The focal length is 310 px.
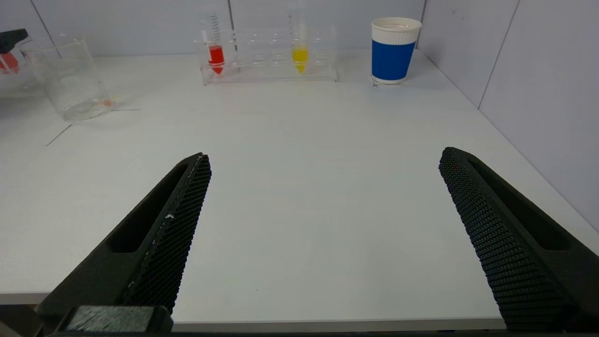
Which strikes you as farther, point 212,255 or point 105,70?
point 105,70

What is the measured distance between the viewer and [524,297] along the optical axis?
7.6 centimetres

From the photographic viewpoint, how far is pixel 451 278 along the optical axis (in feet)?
0.765

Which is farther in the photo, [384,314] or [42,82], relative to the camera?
[42,82]

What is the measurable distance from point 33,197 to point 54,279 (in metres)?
0.130

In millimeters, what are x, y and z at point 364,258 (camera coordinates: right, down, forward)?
(52, 70, 250)

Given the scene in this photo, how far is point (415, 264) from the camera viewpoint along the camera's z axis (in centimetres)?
24.4

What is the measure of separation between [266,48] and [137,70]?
0.266 meters

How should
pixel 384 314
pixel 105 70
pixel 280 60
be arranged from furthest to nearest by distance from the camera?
1. pixel 105 70
2. pixel 280 60
3. pixel 384 314

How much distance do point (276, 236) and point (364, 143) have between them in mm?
176

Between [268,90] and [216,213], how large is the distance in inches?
11.05

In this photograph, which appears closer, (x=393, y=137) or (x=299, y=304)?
(x=299, y=304)

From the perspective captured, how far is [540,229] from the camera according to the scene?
82mm

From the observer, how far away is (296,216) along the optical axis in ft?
0.950

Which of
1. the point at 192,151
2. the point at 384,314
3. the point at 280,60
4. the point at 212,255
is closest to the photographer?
the point at 384,314

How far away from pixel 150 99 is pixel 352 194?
1.244 feet

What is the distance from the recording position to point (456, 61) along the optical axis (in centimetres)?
50.3

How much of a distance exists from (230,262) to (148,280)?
0.184 m

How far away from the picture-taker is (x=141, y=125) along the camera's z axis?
16.98 inches

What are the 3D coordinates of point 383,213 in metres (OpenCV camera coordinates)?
(0.078, 0.039, 0.289)

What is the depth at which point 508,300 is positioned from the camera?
3.22 inches

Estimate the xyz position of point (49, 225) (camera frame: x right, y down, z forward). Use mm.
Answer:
(-239, 50, 286)

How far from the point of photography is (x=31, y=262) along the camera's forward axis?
254mm
